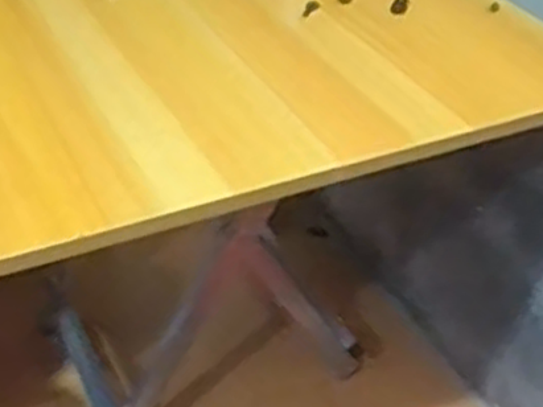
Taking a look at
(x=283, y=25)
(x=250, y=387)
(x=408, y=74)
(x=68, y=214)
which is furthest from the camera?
(x=250, y=387)

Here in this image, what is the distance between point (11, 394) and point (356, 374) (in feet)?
1.567

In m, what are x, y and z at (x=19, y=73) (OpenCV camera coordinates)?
(-0.225, -0.116, 0.793)

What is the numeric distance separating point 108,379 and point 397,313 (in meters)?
0.417

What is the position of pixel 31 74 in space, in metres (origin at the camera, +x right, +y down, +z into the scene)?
(-0.214, -0.115, 0.795)

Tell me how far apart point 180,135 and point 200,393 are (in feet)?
1.788

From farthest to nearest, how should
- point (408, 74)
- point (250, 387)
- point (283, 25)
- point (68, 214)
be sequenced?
point (250, 387)
point (283, 25)
point (408, 74)
point (68, 214)

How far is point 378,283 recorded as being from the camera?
4.332 ft

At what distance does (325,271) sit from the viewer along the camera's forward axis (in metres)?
1.388

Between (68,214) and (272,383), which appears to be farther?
(272,383)

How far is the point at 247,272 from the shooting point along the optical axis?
1013 mm

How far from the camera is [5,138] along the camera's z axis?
715 mm

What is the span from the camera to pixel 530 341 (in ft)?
3.445

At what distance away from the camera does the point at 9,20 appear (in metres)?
0.881

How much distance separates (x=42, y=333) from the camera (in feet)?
3.975

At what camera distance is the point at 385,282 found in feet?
4.296

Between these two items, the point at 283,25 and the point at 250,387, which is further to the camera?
the point at 250,387

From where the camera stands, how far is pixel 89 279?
3.920 ft

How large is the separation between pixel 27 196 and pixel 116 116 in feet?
0.416

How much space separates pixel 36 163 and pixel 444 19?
441 millimetres

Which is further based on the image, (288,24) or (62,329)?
(62,329)

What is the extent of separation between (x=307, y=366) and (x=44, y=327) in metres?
0.363

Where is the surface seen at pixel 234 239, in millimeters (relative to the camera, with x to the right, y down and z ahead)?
(-40, 39, 965)
